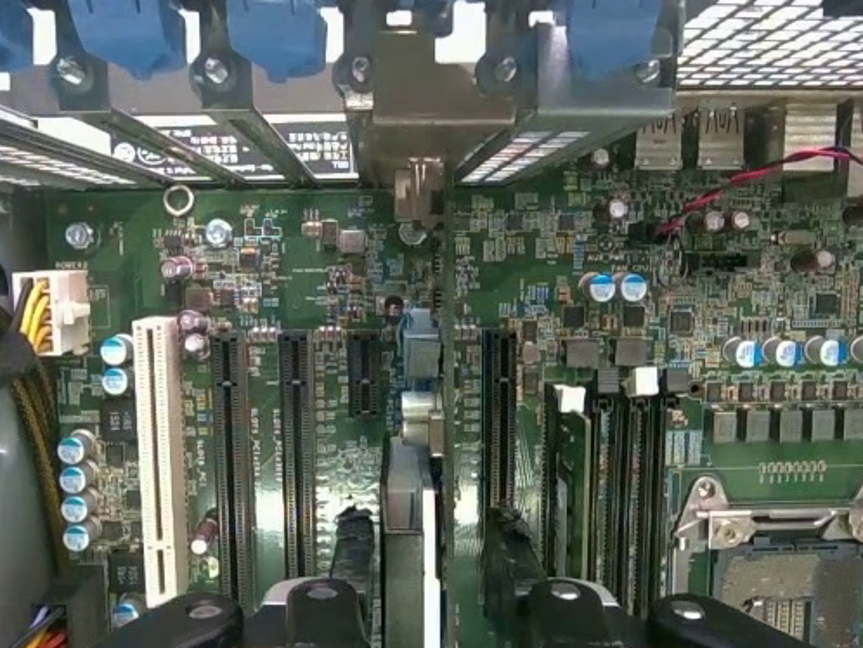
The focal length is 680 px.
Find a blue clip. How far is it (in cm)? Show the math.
Pixel: (118, 11)
Edge pixels: (75, 26), (171, 0)
Apparent size = sqrt((171 - 75)^2 + (26 - 0)^2) = 99 px
Physical size: about 1.2 cm
Depth = focal length * physical size / apparent size = 680 * 1.2 / 99 = 8.2 cm
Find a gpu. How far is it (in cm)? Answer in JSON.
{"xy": [411, 524], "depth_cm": 13.3}
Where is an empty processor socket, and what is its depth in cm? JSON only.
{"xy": [784, 563], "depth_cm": 21.8}
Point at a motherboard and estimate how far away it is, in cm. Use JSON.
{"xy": [274, 245], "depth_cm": 20.6}
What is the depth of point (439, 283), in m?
0.208
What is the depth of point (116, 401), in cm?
20.6
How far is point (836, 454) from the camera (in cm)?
21.6
